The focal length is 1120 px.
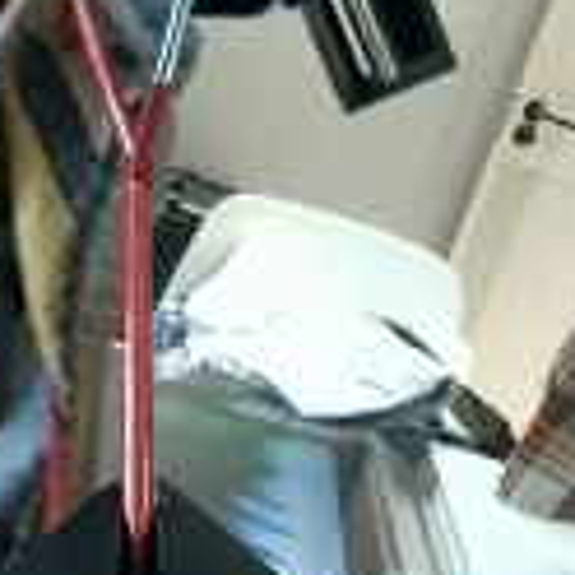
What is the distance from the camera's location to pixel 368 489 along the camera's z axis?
1.115 meters

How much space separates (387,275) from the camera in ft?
5.249

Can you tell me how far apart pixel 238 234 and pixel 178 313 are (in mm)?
221

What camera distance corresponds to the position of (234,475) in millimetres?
1022

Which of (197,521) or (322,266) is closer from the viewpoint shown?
(197,521)

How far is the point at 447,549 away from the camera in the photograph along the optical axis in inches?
40.36

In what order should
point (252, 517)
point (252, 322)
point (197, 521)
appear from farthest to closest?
point (252, 322)
point (252, 517)
point (197, 521)

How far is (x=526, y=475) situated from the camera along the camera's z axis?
45.18 inches

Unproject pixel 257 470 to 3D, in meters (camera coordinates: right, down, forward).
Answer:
(-0.029, 0.173, 1.051)

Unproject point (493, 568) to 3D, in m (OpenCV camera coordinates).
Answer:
(0.180, 0.247, 0.995)

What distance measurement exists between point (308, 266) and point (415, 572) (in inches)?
24.13

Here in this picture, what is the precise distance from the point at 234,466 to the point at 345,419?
210 mm

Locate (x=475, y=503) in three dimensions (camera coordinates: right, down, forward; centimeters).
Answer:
(18.6, 21.6, 112.9)

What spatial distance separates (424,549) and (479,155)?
257.3 cm

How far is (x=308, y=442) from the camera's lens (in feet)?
3.820

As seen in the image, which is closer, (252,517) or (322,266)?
(252,517)

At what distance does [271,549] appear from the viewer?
92.1cm

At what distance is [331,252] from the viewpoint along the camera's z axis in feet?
5.163

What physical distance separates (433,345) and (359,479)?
0.424m

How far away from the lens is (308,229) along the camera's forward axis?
1.607 metres

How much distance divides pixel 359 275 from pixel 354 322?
16.9cm

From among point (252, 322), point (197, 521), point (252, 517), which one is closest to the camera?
point (197, 521)
